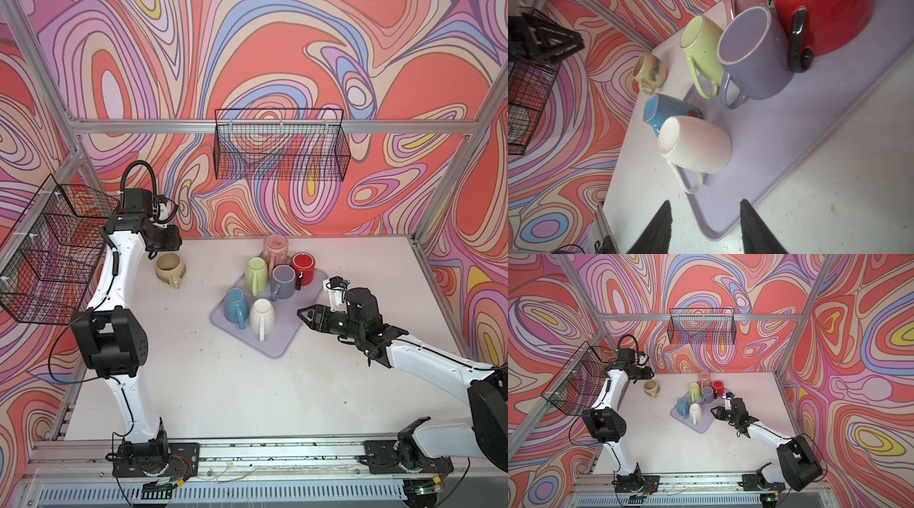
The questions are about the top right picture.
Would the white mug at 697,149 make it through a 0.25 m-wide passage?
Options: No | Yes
Yes
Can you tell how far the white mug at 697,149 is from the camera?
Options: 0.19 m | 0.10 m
0.19 m
